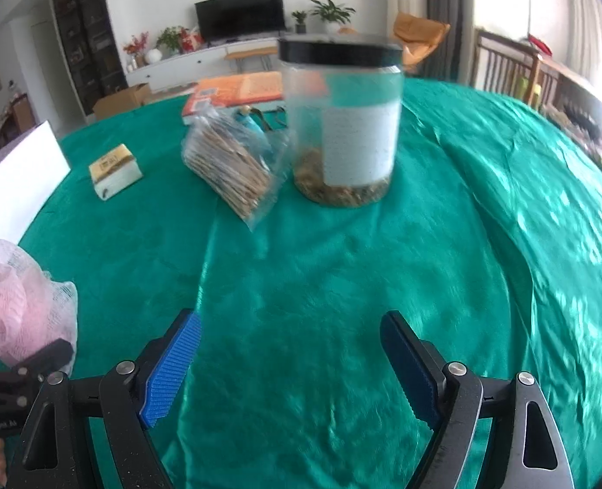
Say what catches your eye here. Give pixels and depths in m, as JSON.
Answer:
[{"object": "green tablecloth", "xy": [378, 266], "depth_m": 0.164}]

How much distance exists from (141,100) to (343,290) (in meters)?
2.96

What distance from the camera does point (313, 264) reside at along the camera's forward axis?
167 millimetres

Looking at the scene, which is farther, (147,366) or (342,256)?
(342,256)

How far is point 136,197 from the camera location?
0.23 meters

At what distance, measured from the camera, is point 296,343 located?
13.4 cm

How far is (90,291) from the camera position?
0.16 m

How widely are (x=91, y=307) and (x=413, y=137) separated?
1.152 ft

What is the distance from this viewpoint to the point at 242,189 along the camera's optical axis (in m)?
0.19

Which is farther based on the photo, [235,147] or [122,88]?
[122,88]

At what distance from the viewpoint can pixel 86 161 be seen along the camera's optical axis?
312 millimetres

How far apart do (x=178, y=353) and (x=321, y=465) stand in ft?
0.27

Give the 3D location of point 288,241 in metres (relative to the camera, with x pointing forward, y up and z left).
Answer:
(0.181, 0.002, 0.009)

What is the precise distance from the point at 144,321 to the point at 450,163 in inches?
11.79

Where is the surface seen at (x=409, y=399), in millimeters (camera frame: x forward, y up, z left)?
(78, -54, -39)

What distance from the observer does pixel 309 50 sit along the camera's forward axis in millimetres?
124

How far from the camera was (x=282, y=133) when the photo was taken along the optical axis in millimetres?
191

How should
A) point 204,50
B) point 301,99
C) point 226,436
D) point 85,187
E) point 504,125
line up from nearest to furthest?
point 226,436 < point 301,99 < point 85,187 < point 504,125 < point 204,50
